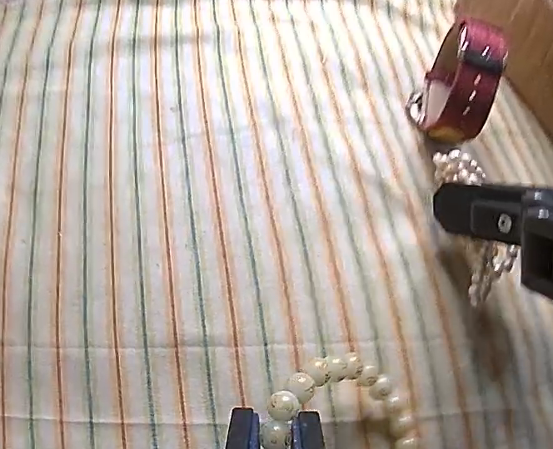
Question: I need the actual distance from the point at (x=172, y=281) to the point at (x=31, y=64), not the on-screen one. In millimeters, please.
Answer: Roughly 121 millimeters.

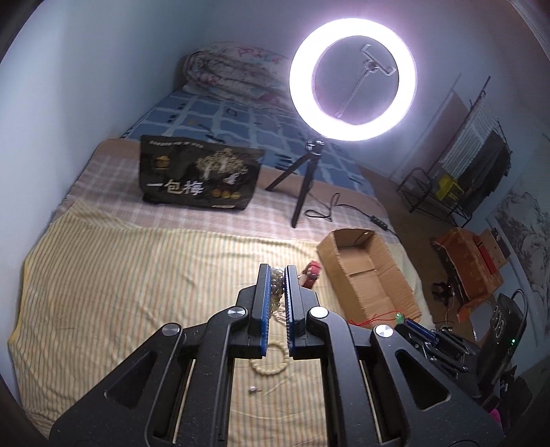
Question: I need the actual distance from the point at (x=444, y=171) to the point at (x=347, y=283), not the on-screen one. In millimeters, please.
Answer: Roughly 2374 millimeters.

